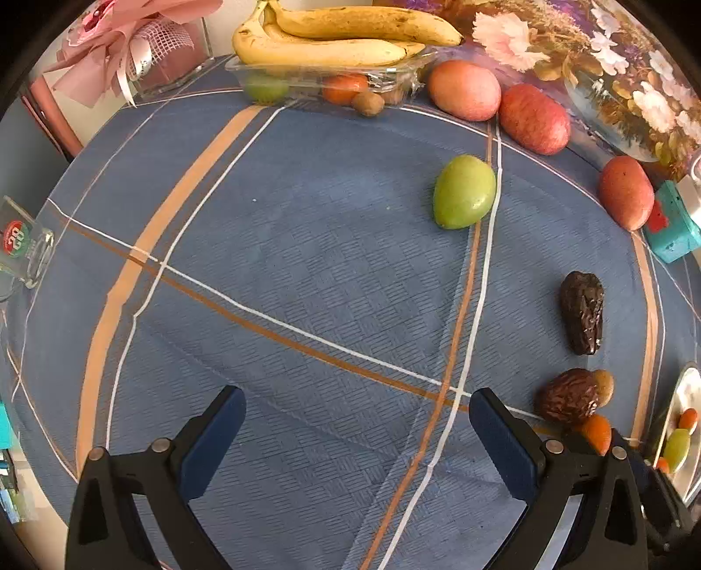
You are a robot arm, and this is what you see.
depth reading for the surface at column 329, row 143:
18cm
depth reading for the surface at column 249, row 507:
11cm
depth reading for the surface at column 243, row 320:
14cm
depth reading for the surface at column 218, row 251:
15cm
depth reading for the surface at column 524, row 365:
13cm
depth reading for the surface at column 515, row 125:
18cm
